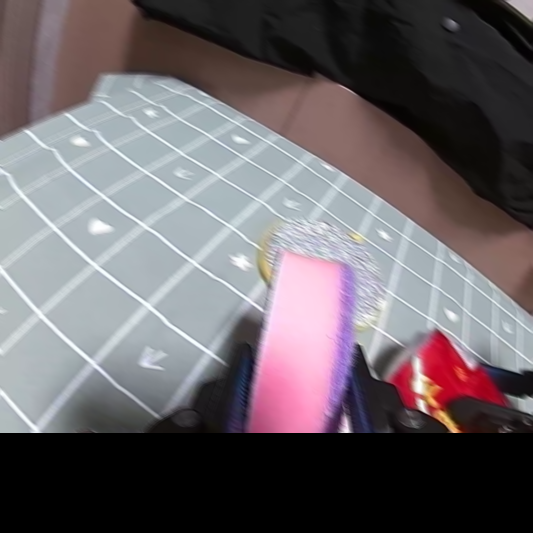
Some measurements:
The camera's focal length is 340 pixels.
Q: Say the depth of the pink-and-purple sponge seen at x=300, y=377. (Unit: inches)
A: Approx. 3.6 inches
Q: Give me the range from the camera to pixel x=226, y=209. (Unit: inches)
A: Approx. 11.1 inches
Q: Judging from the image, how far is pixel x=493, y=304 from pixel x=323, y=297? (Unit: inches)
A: Approx. 13.5 inches
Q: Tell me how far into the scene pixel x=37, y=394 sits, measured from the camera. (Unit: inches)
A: Approx. 5.0 inches
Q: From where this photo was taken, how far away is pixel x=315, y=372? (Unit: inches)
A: Approx. 3.6 inches
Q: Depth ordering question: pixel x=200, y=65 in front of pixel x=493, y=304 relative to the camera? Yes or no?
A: No
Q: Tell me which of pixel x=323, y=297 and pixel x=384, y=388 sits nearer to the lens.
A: Pixel x=384, y=388
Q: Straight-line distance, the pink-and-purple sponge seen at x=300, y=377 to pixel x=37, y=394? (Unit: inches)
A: Approx. 5.5 inches
